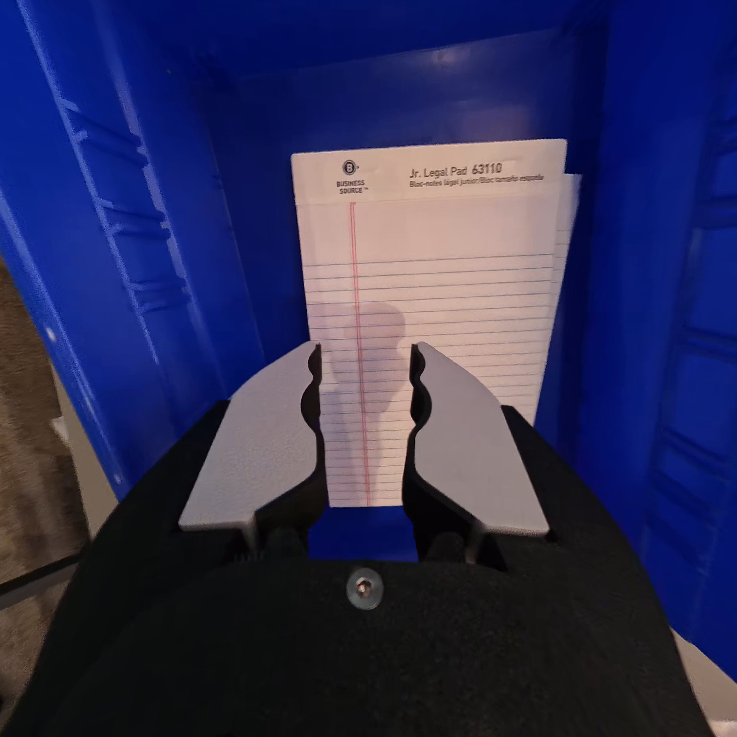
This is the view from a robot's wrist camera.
Q: 10 inches — is point [578, 86] closer than that to the camera?
1) No
2) Yes
A: 2
Q: checking depth order, point [279, 19] or point [565, 23] nearer the camera?
1) point [565, 23]
2) point [279, 19]
A: 2
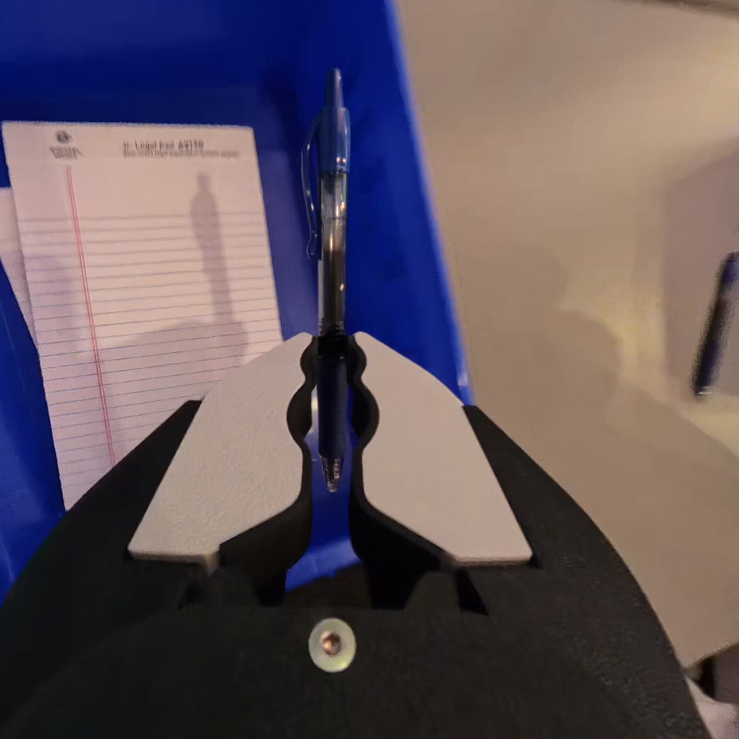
Q: 20 inches — is point [497, 86] closer than that to the camera?
1) No
2) Yes
A: 2
Q: checking depth order, point [107, 191] or point [412, 85] nearer the camera?
1) point [107, 191]
2) point [412, 85]
A: 1
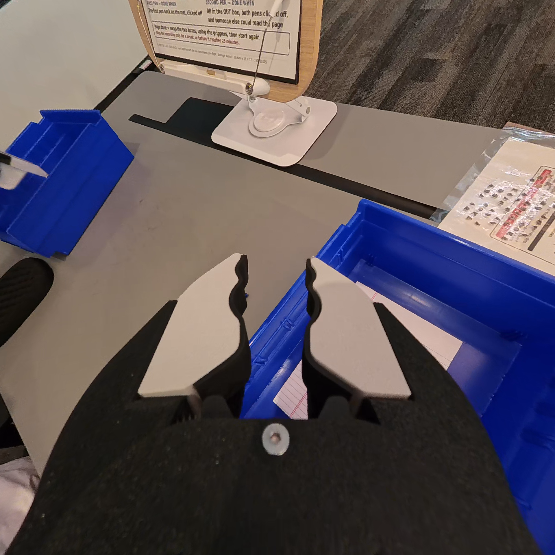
Q: 10 inches — is point [360, 125] closer than that to the camera?
1) Yes
2) No
A: 2
Q: checking depth order, point [135, 6] or point [491, 103] nearer the camera?
1) point [491, 103]
2) point [135, 6]
A: 2
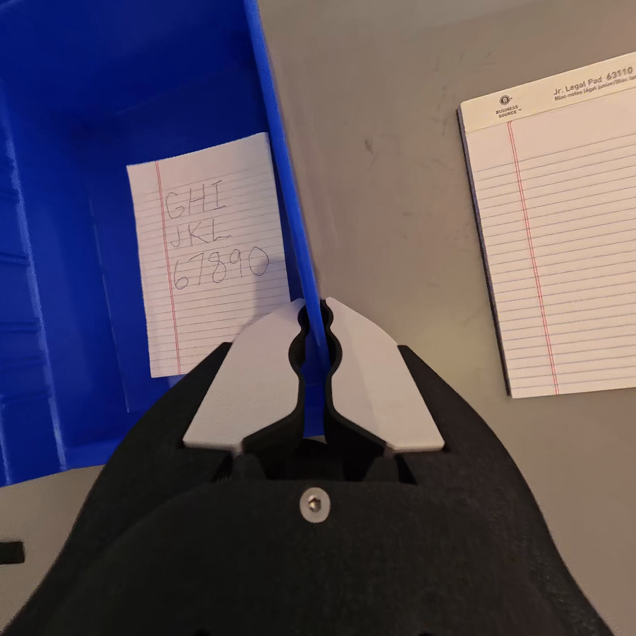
Q: 10 inches — is point [315, 220] closer than that to the camera?
1) No
2) Yes
A: 2
